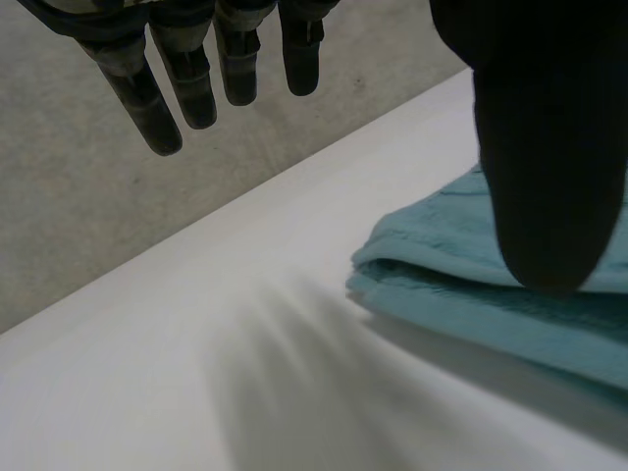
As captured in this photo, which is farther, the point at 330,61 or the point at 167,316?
the point at 330,61

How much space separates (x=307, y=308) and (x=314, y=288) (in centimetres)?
2.4

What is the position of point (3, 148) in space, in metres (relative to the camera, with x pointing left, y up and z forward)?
(0.415, 0.120, 0.508)

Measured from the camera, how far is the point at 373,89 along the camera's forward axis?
72.3 centimetres

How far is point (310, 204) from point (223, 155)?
0.226 meters

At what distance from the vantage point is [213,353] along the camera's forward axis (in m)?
0.305

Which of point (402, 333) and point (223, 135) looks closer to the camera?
point (402, 333)

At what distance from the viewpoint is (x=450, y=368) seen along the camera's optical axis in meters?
0.213

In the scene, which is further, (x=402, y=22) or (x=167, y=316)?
(x=402, y=22)

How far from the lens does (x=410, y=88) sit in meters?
0.757

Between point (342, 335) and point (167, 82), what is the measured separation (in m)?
0.490

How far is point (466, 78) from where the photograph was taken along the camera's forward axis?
2.372ft

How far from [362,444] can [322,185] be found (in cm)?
37.8

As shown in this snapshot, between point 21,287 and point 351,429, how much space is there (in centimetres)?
56.8

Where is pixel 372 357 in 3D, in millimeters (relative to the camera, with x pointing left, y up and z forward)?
(-36, -74, 239)

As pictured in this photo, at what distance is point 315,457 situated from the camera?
7.79 inches

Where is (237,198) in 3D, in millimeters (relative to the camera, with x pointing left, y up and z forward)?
(130, 68, 653)

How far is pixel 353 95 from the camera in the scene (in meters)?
0.708

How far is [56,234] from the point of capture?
0.557 m

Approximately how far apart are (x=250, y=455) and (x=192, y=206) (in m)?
0.484

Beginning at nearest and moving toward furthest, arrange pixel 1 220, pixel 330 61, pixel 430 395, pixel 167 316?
pixel 430 395
pixel 167 316
pixel 1 220
pixel 330 61

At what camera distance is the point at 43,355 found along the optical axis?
0.428 m

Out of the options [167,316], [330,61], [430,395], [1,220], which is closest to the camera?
[430,395]
